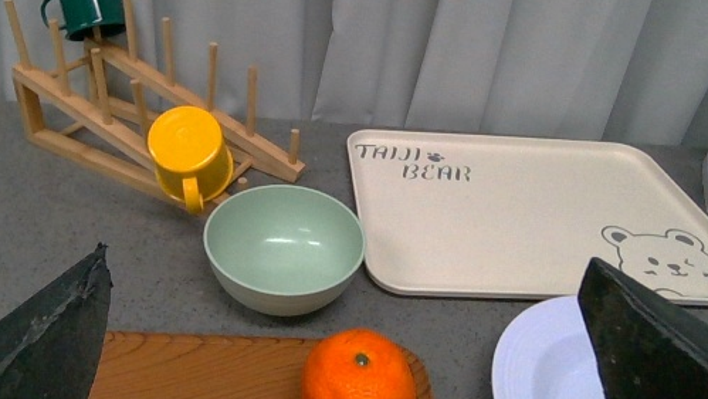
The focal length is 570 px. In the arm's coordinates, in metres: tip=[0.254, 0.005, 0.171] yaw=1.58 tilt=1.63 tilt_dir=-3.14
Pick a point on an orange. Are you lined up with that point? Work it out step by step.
Orange: at (359, 394)
Where the gripper would land if it went straight down: below the picture
Gap right in the picture ≈ 0.039 m
Gap up in the picture ≈ 0.158 m
Picture right, in the arm's axes = (cos(yaw), sin(yaw)) = (cos(1.58), sin(1.58)) = (-0.009, 1.000)
Picture up, in the arm's axes = (-sin(yaw), cos(yaw)) = (-1.000, -0.009)
Move = gap right * picture right + gap up * picture up = 0.039 * (-0.009, 1.000) + 0.158 * (-1.000, -0.009) = (-0.158, 0.038) m
New position = tip + move = (0.254, 0.005) + (-0.158, 0.038) = (0.096, 0.043) m
Length of the move = sqrt((-0.158)^2 + 0.038^2) = 0.163 m
Lined up (within 0.02 m)? 0.163 >= 0.02, so no
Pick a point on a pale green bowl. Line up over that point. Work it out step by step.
Pale green bowl: at (285, 244)
Where the gripper would land if it went straight down: below the picture
Gap right in the picture ≈ -0.003 m
Gap up in the picture ≈ 0.360 m
Picture right, in the arm's axes = (cos(yaw), sin(yaw)) = (cos(1.58), sin(1.58)) = (-0.009, 1.000)
Picture up, in the arm's axes = (-sin(yaw), cos(yaw)) = (-1.000, -0.009)
Move = gap right * picture right + gap up * picture up = -0.003 * (-0.009, 1.000) + 0.360 * (-1.000, -0.009) = (-0.360, -0.006) m
New position = tip + move = (0.254, 0.005) + (-0.360, -0.006) = (-0.106, -0.001) m
Length of the move = sqrt((-0.360)^2 + (-0.006)^2) = 0.360 m
Lined up before the move (within 0.02 m)? 0.360 >= 0.02, so no
